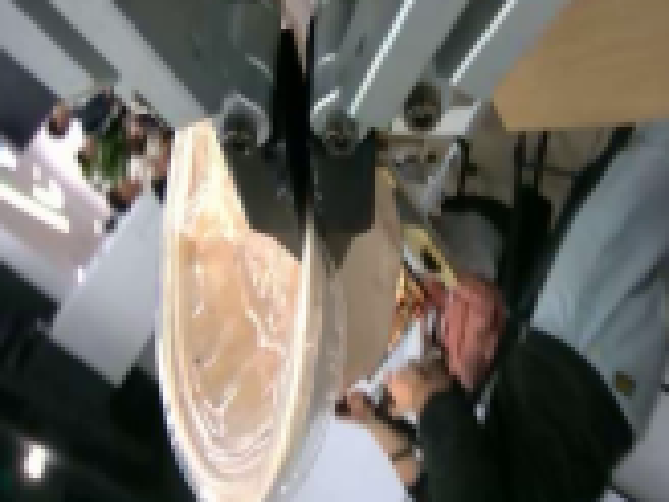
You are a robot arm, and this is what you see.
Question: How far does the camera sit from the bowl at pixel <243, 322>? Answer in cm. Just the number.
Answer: 21.2

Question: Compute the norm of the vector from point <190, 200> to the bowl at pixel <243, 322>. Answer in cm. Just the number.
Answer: 6.0

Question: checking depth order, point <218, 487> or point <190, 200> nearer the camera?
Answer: point <218, 487>

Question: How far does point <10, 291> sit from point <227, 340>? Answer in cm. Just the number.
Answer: 608.8

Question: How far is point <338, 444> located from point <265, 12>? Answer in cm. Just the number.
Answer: 362.6

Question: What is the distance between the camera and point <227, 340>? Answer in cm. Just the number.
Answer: 21.2

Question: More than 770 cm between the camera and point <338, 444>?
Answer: No.

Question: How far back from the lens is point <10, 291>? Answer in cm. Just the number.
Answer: 501.6

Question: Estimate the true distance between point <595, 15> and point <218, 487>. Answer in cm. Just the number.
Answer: 62.5

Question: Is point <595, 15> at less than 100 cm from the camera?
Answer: Yes.

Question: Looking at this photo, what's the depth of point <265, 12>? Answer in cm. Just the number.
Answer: 10.1

